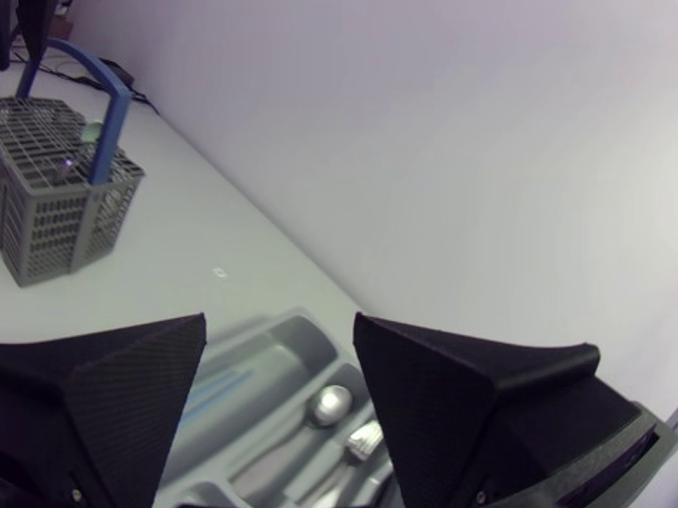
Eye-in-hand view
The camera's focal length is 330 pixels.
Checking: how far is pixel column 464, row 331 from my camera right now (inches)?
About 23.8 inches
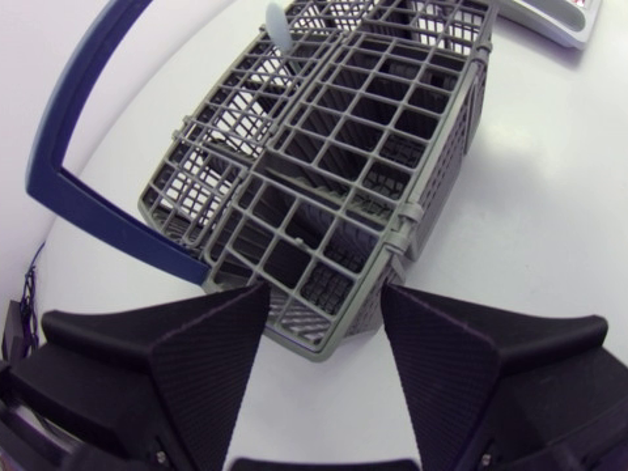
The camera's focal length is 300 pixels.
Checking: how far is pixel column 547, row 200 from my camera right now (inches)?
About 7.1 inches
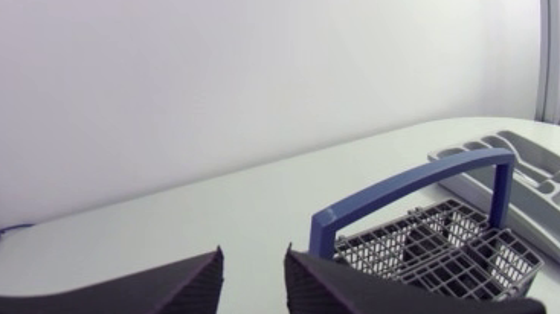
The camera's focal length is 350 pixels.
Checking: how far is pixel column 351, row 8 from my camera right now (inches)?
About 29.9 inches
